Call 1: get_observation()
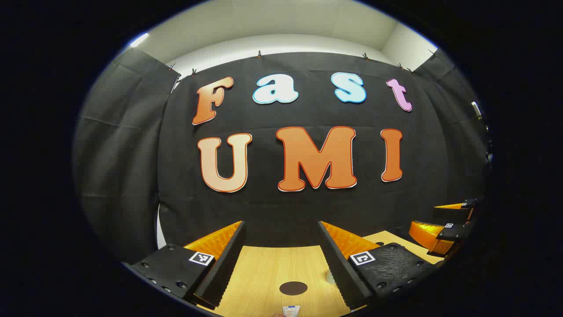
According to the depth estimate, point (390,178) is 19.3 inches from the camera.
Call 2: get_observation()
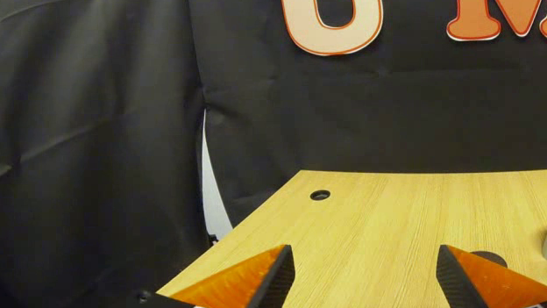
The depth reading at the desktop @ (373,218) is 21.0 inches.
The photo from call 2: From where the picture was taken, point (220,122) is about 34.8 inches away.
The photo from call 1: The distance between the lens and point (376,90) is 19.8 inches.
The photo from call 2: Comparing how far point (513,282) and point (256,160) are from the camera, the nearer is point (513,282).
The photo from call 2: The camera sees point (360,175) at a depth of 27.7 inches.
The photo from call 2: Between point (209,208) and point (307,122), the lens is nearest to point (307,122).
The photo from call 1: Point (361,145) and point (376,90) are 13.7 inches apart.
